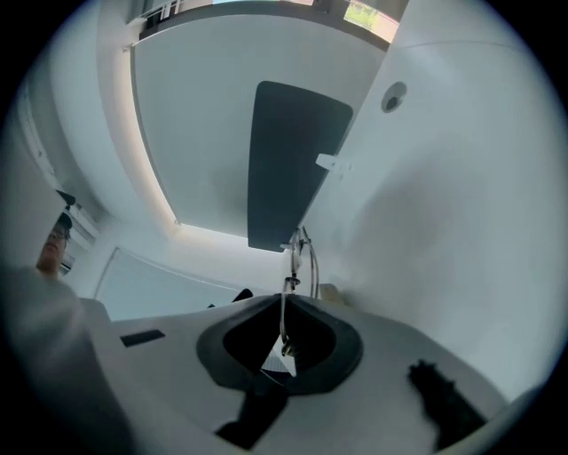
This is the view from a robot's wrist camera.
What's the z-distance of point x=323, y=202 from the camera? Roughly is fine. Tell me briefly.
Point x=323, y=202 has a depth from the camera of 41 centimetres.
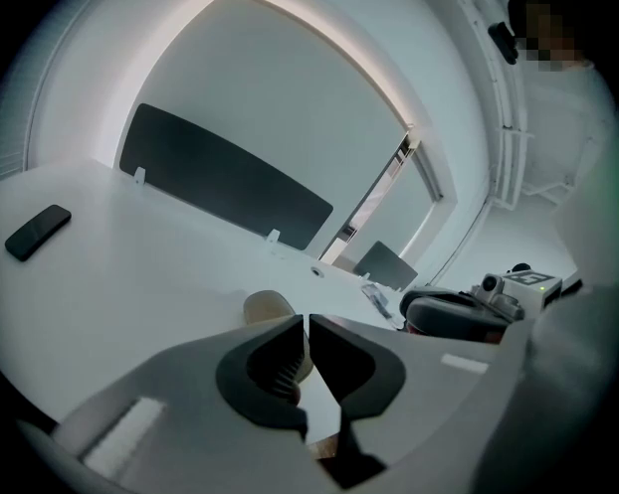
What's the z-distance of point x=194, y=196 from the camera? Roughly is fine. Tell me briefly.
Point x=194, y=196 has a depth from the camera of 41 centimetres.
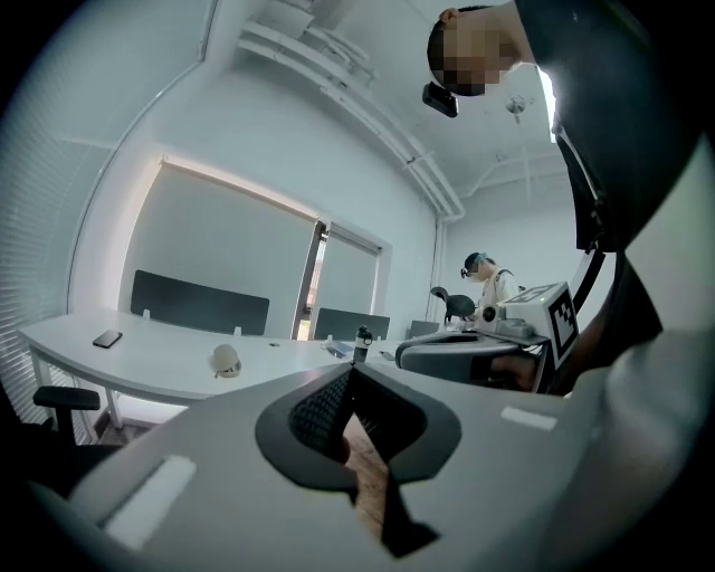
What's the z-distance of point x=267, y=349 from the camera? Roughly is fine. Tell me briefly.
Point x=267, y=349 has a depth from the camera of 81 centimetres.
